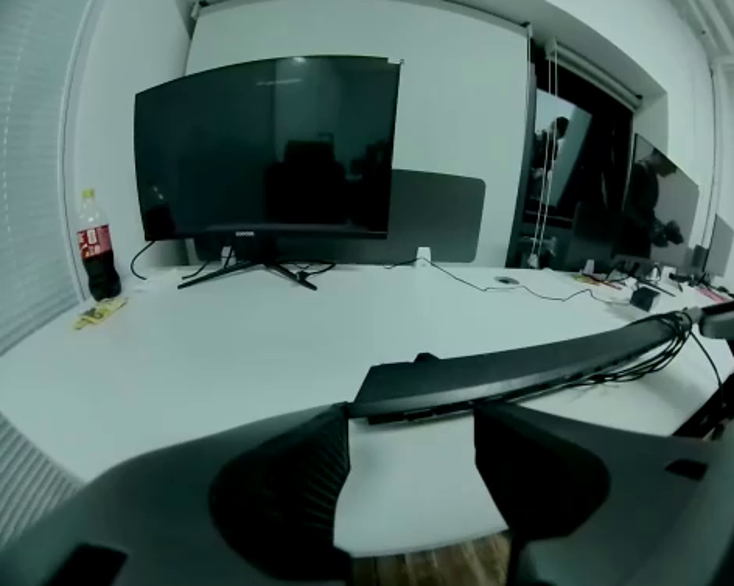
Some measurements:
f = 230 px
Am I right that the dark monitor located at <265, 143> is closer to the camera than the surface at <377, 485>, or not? no
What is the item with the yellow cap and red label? It is a plastic bottle of dark soda.
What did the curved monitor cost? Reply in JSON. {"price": null, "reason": "can't tell from the photo"}
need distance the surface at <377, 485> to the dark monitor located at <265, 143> 21.7 inches
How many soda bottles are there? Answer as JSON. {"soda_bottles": 1}
